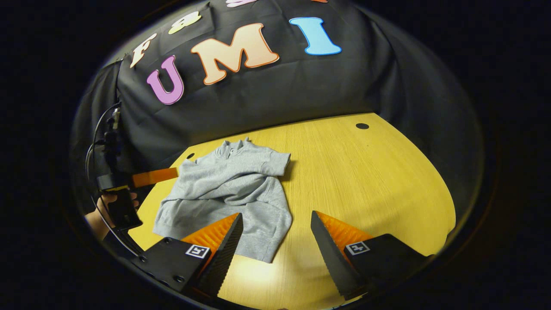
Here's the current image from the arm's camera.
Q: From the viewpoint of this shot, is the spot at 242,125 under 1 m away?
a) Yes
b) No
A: a
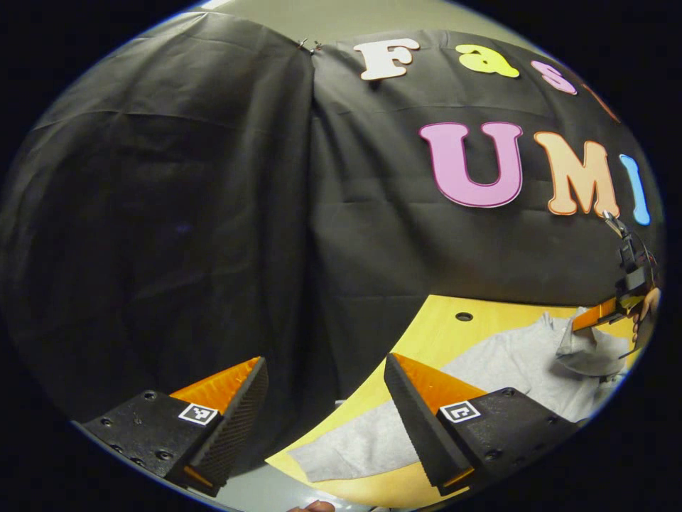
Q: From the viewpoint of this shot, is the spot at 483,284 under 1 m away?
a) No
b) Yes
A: b
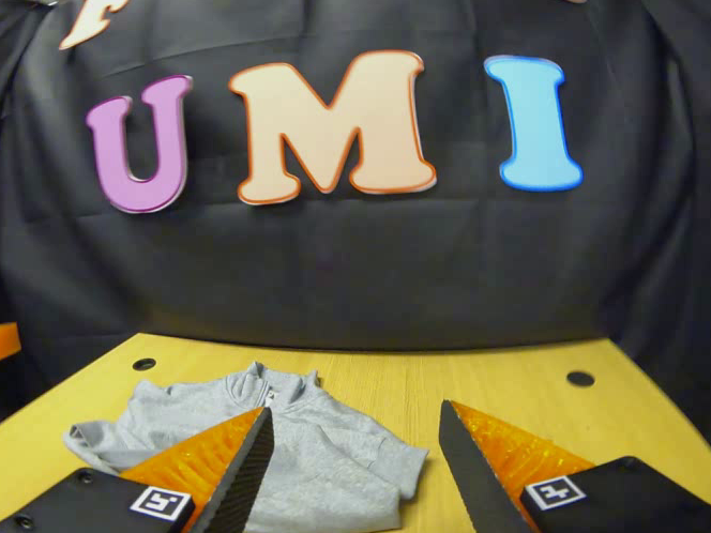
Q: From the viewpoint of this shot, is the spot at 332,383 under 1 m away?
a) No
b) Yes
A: b
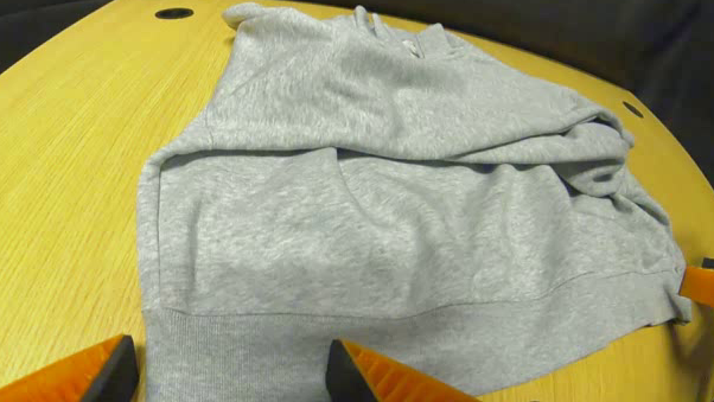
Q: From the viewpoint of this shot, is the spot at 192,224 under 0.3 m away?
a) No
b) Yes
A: b
